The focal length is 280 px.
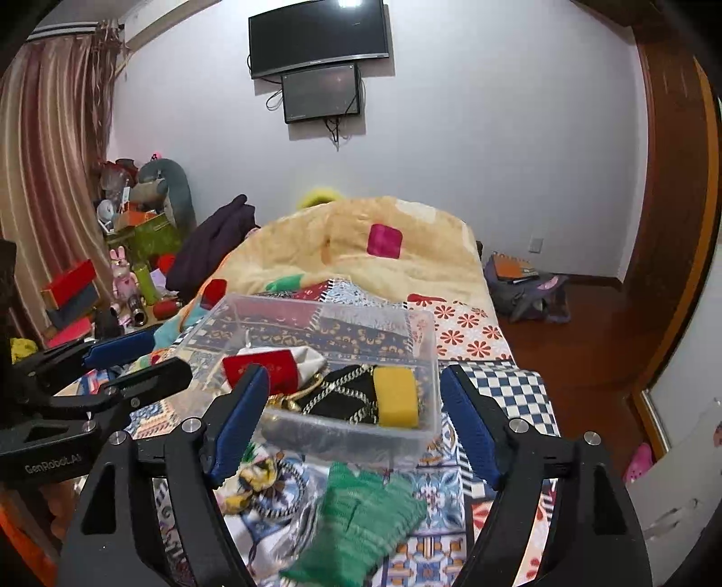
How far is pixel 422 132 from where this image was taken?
121.2 cm

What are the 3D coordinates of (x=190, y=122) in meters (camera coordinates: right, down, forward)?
(-1.020, -1.116, 1.272)

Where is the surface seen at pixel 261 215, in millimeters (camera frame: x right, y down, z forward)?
(-551, -510, 1584)

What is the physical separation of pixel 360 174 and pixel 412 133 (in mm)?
360

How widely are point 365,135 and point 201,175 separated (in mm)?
1050

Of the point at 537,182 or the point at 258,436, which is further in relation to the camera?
the point at 537,182

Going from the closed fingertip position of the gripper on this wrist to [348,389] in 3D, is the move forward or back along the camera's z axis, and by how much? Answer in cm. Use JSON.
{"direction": "forward", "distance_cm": 13.5}

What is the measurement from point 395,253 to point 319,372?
43.5 centimetres

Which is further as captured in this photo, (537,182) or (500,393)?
(537,182)

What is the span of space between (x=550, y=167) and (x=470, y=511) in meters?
1.687

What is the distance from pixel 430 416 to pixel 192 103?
1.969 m

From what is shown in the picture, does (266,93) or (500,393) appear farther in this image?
(266,93)

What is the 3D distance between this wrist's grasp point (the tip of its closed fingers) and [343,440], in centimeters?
9.6

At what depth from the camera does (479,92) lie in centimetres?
102.5

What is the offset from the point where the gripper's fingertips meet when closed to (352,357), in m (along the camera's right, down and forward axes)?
(-0.001, 0.036, 0.217)

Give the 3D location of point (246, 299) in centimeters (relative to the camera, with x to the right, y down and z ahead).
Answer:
(-13.5, 0.0, 33.7)

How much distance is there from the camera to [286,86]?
3.571 feet

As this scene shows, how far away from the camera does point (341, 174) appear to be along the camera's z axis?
4.597 ft

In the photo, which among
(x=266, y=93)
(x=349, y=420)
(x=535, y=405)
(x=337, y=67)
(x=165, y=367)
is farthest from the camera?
(x=266, y=93)

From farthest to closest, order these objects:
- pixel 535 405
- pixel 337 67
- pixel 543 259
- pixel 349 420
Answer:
1. pixel 543 259
2. pixel 337 67
3. pixel 535 405
4. pixel 349 420

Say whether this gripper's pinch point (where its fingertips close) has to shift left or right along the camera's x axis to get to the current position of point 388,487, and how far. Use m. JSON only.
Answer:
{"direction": "right", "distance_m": 0.026}

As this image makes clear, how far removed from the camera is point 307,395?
256 mm

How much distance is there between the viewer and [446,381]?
105 millimetres

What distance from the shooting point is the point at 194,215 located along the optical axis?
1622mm

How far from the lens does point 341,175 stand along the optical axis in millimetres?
1404

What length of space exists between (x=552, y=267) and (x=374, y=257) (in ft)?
4.889

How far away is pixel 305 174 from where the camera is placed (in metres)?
1.420
